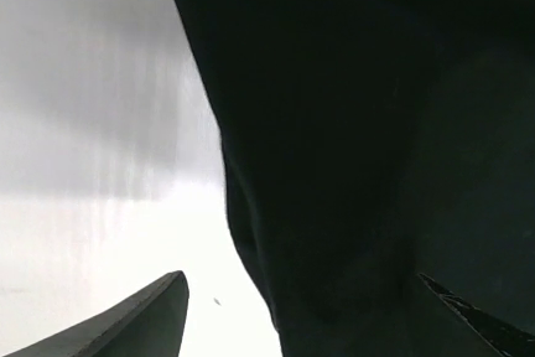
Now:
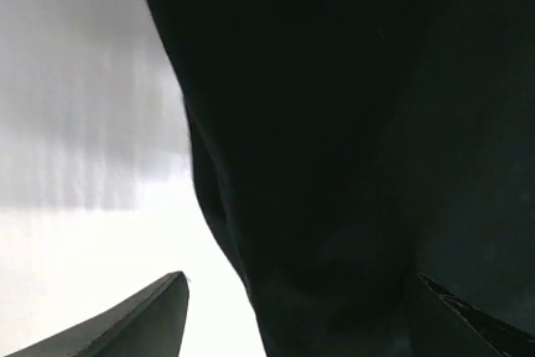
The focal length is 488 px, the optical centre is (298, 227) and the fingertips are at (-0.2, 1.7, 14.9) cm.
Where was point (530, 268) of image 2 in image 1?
[533, 296]
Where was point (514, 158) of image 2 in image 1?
[515, 196]
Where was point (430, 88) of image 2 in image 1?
[437, 134]
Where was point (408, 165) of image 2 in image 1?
[417, 198]
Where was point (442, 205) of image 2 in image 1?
[449, 235]
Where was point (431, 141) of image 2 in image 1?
[438, 179]
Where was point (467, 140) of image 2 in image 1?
[471, 180]
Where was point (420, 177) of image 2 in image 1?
[428, 210]
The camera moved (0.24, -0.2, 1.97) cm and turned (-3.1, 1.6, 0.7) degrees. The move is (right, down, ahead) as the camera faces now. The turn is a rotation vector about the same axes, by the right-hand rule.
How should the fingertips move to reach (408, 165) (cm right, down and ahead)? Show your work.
Same point in image 1: (417, 198)
Lens distortion: small
Corrected for the turn = (417, 198) rotated by (3.1, -1.6, -0.7) degrees = (403, 170)
Shift in x = 403 - 408 = -5 px, too small to triangulate
Depth by eye ≈ 14.3 cm
Right of the camera = (x - centre x) * depth / focal length = (408 - 298) * 14.3 / 488 = 3.2 cm
Down from the camera = (y - centre y) * depth / focal length = (165 - 227) * 14.3 / 488 = -1.8 cm
From the fingertips = (right, down, depth) - fingertips = (3.2, -1.8, 14.3) - (-0.2, 1.7, 14.9) = (3.4, -3.5, -0.6) cm
If I closed now, would that point be between the fingertips? no
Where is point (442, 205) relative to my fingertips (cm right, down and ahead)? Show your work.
Same point in image 1: (449, 235)
Lens distortion: small
Corrected for the turn = (449, 235) rotated by (3.1, -1.6, -0.7) degrees = (434, 207)
Shift in x = 434 - 442 = -8 px, too small to triangulate
Depth by eye ≈ 15.5 cm
Right of the camera = (x - centre x) * depth / focal length = (442 - 298) * 15.5 / 488 = 4.6 cm
Down from the camera = (y - centre y) * depth / focal length = (205 - 227) * 15.5 / 488 = -0.7 cm
From the fingertips = (right, down, depth) - fingertips = (4.6, -0.7, 15.5) - (-0.2, 1.7, 14.9) = (4.8, -2.4, 0.6) cm
If I closed now, would that point be between the fingertips? no
